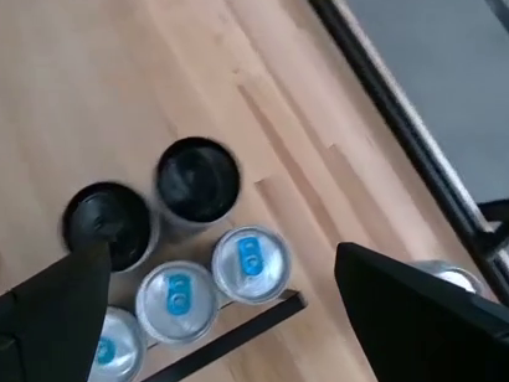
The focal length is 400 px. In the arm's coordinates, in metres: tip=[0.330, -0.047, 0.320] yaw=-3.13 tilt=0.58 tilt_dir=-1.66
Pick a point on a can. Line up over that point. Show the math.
Can: at (178, 293)
Where the gripper would land: (196, 267)
Gap right in the picture ≈ -0.012 m
Gap up in the picture ≈ -0.016 m
Picture right, in the arm's axes = (cos(yaw), sin(yaw)) = (cos(-3.13), sin(-3.13)) = (-1.000, -0.012)
Picture up, in the arm's axes = (-sin(yaw), cos(yaw)) = (0.012, -1.000)
Move = gap right × picture right + gap up × picture up = -0.012 × (-1.000, -0.012) + (-0.016) × (0.012, -1.000) = (0.012, 0.016) m
Target = tip + move = (0.330, -0.047) + (0.012, 0.016) = (0.342, -0.031) m
Distance to move = √(0.012² + 0.016²) = 0.02000 m
Lined up before moving (within 0.02 m)? 0.02000 ≥ 0.02, so no
